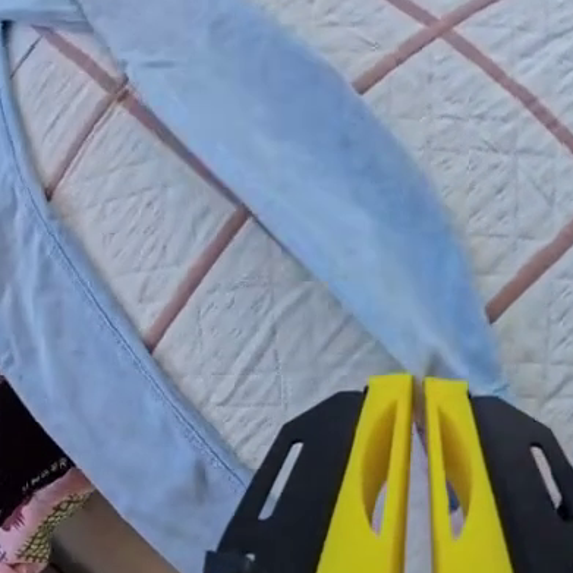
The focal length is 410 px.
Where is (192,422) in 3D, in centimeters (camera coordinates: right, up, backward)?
(-8.2, -10.7, -33.6)

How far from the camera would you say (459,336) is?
0.268 m

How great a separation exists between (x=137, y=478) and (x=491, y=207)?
1.265 feet

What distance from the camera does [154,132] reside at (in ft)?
1.193

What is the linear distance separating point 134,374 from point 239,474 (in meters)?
0.128

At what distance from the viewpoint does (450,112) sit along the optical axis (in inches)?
11.54

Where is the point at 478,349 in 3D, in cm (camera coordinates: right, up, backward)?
(13.2, -3.9, -26.2)

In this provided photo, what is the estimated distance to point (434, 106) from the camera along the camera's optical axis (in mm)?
297

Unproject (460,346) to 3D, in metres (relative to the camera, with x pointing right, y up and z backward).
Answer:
(0.120, -0.038, -0.267)

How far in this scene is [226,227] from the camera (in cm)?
33.7

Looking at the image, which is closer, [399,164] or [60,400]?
[399,164]

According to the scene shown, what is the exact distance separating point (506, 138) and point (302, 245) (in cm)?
17.0

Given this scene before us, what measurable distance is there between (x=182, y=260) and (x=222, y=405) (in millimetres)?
121

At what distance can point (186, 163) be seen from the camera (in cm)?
35.1

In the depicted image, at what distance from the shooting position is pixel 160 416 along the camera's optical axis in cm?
34.9

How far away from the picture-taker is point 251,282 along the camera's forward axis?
0.329 meters

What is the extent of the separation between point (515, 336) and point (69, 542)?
153.1 centimetres

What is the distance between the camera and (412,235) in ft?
0.930

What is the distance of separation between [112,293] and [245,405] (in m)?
0.158
